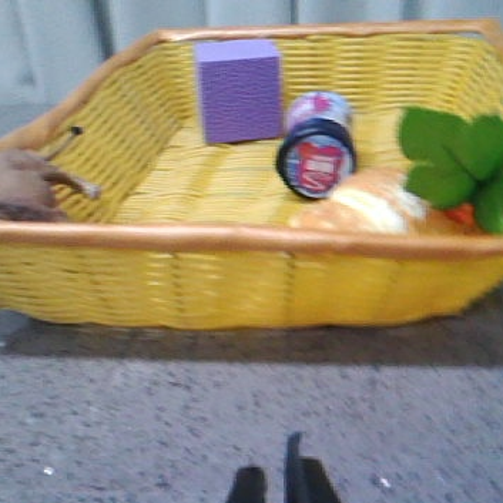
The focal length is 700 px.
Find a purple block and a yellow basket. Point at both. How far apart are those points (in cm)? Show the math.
Purple block: pixel (238, 71), depth ≈ 51.0 cm
Yellow basket: pixel (181, 245), depth ≈ 26.1 cm
Gap across the image ≈ 15.4 cm
Depth gap = 51.0 - 26.1 = 24.9 cm
Total distance = √(gap across the image² + depth gap²) = √(15.4² + 24.9²) = 29.3 cm
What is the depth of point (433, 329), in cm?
31.4
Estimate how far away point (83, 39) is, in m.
0.725
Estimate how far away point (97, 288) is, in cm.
29.3
